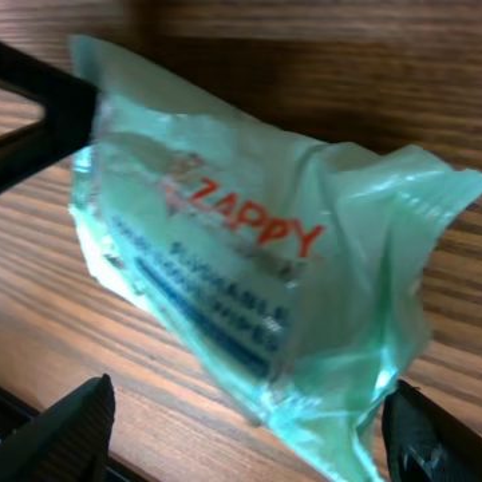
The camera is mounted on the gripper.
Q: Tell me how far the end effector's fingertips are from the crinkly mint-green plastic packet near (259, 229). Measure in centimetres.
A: Measured from the fingertips, the crinkly mint-green plastic packet near (259, 229) is 3.9cm away.
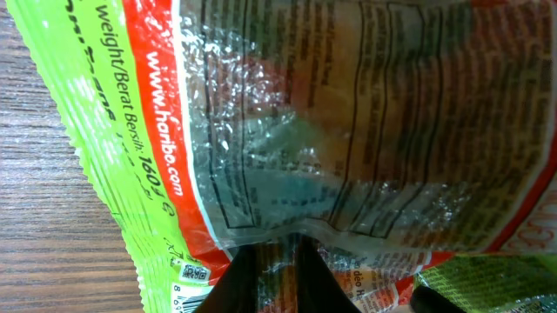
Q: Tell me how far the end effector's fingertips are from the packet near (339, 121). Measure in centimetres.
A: Measured from the fingertips, the packet near (339, 121) is 6.0cm away.
